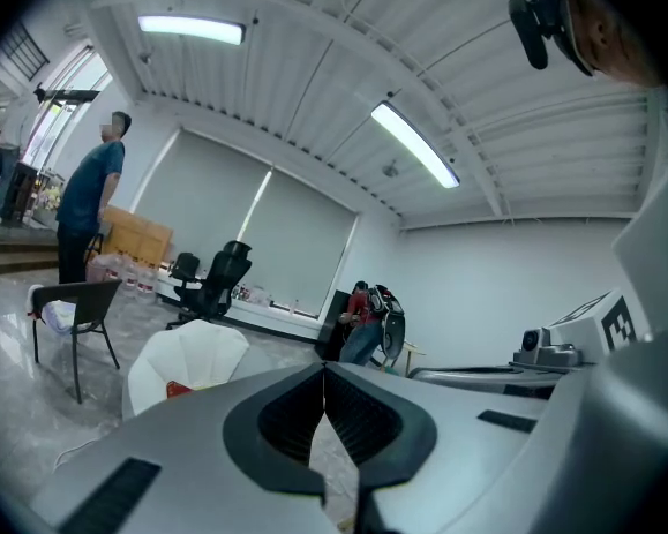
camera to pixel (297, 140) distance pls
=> 7.5 feet
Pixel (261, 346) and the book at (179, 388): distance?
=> 5.2 feet
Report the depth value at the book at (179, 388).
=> 1.8 feet
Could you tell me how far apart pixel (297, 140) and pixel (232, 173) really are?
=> 3.7 feet
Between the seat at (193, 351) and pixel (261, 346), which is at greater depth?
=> pixel (261, 346)
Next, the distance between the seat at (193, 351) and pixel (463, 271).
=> 10.1 feet
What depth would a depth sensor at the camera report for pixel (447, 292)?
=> 7.6 feet
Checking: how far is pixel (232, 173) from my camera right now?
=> 7.5 feet
